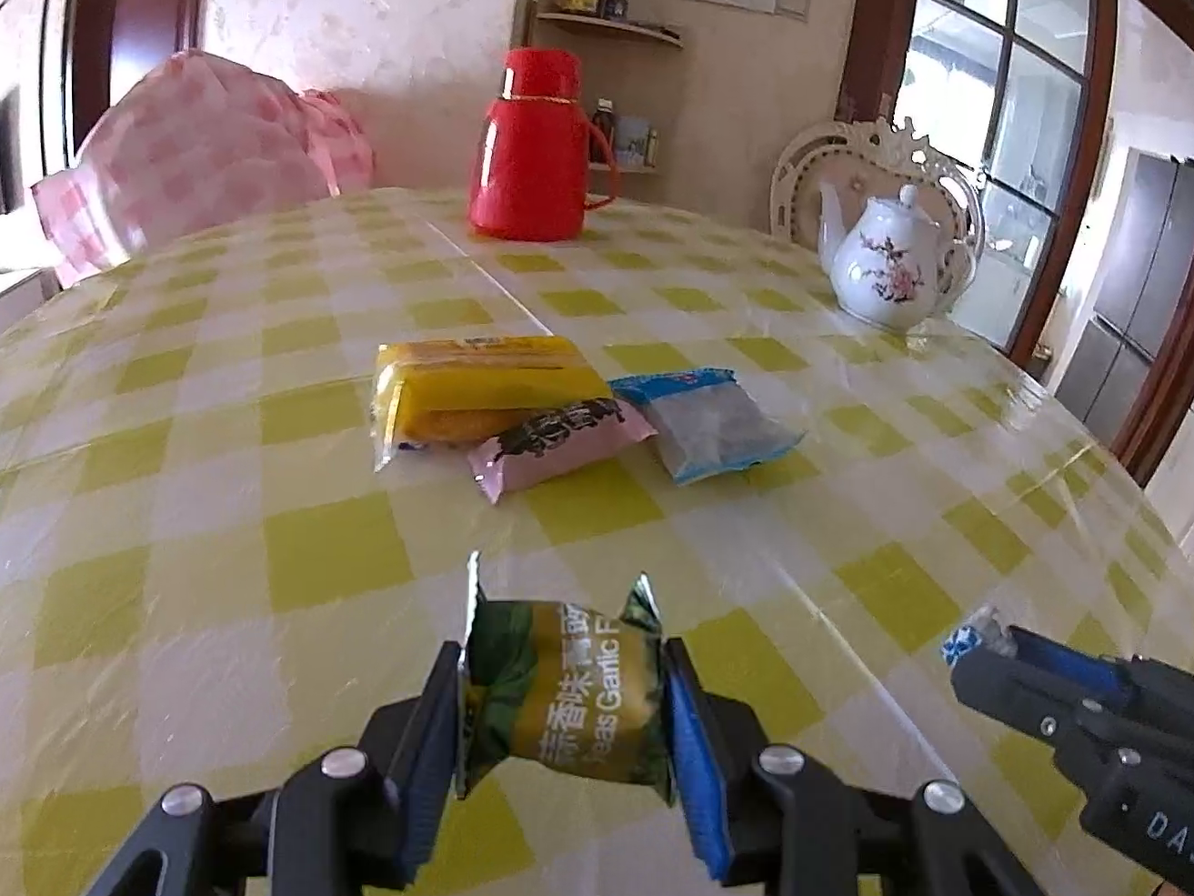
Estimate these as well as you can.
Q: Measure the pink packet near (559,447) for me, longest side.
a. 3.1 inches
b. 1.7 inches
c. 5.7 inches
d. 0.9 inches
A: a. 3.1 inches
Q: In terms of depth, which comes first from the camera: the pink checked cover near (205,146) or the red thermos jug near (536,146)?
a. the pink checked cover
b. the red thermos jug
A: b. the red thermos jug
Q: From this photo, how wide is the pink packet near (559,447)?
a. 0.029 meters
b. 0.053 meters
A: a. 0.029 meters
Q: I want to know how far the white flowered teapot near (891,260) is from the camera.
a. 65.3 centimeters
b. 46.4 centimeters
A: b. 46.4 centimeters
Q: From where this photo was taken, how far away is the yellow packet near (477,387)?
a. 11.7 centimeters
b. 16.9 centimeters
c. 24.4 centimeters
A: c. 24.4 centimeters
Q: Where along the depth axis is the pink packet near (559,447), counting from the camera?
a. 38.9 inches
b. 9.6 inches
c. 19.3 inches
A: b. 9.6 inches
